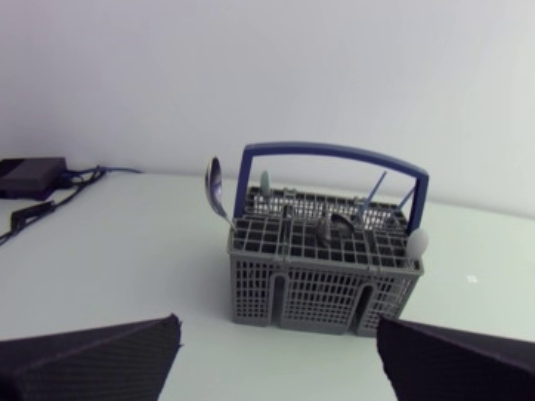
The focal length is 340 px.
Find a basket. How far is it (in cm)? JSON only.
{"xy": [325, 271], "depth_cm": 35.3}
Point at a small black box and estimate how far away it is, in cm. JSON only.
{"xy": [24, 178], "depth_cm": 58.5}
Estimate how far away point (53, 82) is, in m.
0.596
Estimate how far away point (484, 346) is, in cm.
6.0
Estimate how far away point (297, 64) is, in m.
0.590
